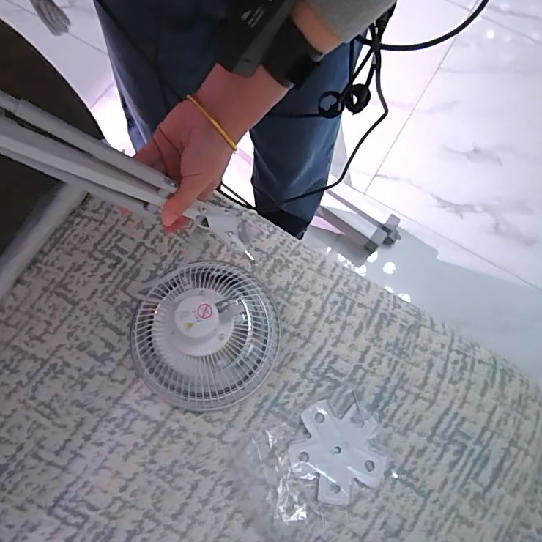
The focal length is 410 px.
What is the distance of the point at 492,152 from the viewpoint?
4.083ft

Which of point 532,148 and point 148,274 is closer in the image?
point 148,274

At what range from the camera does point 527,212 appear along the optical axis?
1.170m

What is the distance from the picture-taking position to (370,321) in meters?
0.579

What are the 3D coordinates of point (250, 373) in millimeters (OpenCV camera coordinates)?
(-25, 127, 507)

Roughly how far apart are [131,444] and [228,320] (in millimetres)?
204

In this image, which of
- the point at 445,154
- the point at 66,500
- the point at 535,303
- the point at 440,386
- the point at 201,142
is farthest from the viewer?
the point at 445,154

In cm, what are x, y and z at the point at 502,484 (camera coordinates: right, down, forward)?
(29.6, 27.3, 52.6)

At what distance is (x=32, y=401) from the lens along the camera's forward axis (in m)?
0.517

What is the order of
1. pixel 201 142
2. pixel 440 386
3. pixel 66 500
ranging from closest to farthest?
pixel 201 142
pixel 66 500
pixel 440 386

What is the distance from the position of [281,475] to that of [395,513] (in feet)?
0.477

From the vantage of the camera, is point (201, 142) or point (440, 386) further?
point (440, 386)

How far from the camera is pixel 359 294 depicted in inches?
23.69

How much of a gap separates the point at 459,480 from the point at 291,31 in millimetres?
539

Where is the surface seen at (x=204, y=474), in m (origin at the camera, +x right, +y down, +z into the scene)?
(-0.081, 0.249, 0.498)

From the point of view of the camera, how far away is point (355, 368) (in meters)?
0.546

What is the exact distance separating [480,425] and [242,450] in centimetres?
31.3

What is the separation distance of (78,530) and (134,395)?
0.159 metres

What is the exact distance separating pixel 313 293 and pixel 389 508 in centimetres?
28.4

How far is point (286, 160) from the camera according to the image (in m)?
0.675

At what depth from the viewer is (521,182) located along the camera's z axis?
120.4cm

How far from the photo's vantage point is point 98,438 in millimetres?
505

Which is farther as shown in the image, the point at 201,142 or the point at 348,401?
the point at 348,401
